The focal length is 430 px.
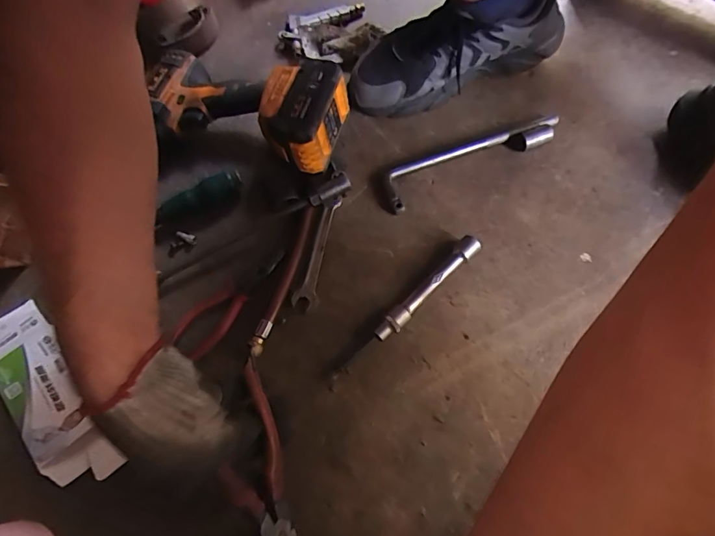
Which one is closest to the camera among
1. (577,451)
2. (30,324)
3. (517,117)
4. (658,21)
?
(577,451)

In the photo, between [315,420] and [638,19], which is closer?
[315,420]

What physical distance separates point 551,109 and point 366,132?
0.243 m

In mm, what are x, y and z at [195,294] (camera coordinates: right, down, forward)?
(-170, 28, 452)

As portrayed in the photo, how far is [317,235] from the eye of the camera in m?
0.476

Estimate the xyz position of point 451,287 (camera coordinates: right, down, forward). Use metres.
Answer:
(0.100, 0.021, 0.456)

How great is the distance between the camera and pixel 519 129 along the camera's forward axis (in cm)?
51.9

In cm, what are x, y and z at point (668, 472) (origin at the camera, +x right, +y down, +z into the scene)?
(11.3, 7.4, 15.6)

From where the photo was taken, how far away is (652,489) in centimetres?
15.7

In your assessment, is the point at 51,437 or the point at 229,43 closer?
the point at 51,437

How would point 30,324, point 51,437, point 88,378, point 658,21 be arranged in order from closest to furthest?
1. point 88,378
2. point 51,437
3. point 30,324
4. point 658,21

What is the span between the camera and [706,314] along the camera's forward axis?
0.547 ft

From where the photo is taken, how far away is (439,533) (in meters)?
0.367

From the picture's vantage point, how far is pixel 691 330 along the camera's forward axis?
0.549ft

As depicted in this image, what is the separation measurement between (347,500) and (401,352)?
0.140 metres

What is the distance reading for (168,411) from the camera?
0.255 m

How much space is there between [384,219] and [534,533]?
35.9cm

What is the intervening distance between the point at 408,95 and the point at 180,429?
1.451ft

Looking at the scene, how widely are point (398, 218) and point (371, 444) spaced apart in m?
0.241

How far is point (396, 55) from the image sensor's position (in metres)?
0.524

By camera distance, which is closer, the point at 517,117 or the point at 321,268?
the point at 321,268

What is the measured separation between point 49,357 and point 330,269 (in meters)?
0.294

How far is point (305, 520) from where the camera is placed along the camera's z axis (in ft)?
1.185
